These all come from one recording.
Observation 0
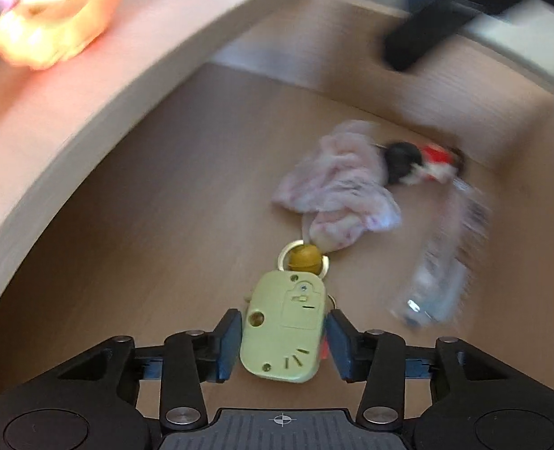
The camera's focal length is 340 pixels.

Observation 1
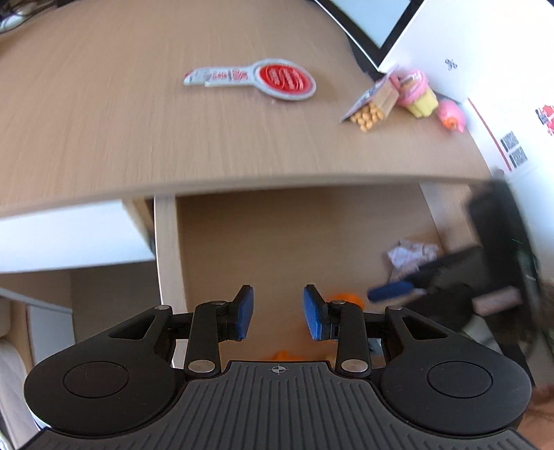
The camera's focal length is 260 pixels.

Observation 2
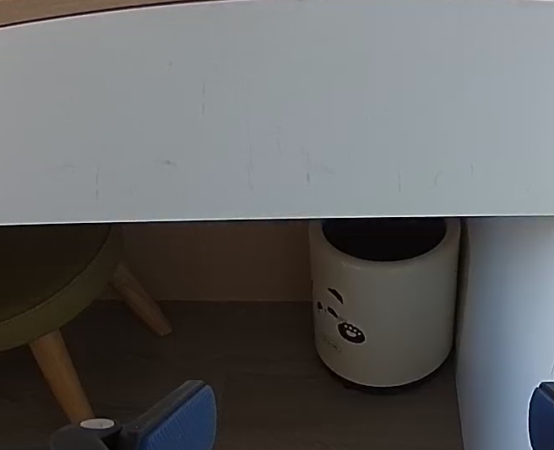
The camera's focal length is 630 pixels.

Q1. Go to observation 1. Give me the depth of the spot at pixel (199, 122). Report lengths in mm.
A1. 194

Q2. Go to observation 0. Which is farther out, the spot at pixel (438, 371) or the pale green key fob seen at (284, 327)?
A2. pale green key fob seen at (284, 327)

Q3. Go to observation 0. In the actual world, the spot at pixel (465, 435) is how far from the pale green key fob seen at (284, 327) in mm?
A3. 91

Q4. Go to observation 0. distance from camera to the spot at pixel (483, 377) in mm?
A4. 69

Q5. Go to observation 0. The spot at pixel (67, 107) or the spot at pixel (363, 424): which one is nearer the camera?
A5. spot at pixel (363, 424)

